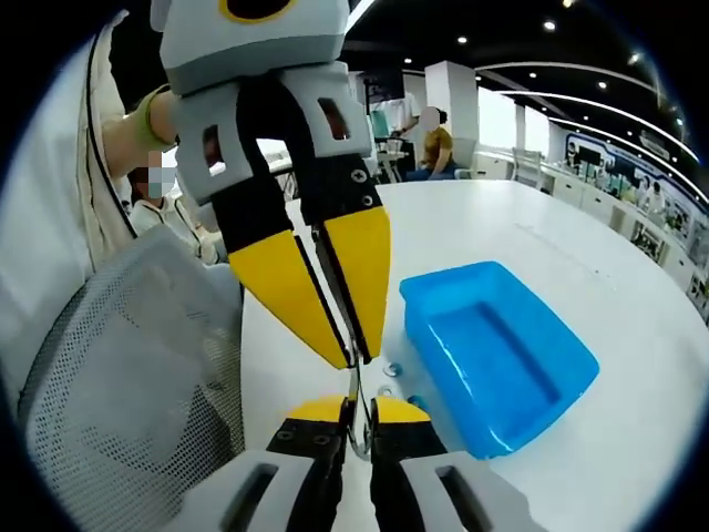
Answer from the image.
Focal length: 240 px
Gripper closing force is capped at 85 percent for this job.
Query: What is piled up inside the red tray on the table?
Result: Nothing; the tray is blue and looks empty.
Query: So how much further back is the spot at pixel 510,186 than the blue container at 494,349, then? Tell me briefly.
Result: Something like 59.2 cm.
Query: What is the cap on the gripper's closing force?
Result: 85 percent
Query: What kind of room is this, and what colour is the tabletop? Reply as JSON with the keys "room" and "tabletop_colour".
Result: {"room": "large indoor workspace", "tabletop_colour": "white"}
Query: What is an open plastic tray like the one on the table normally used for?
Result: Holding or sorting small items
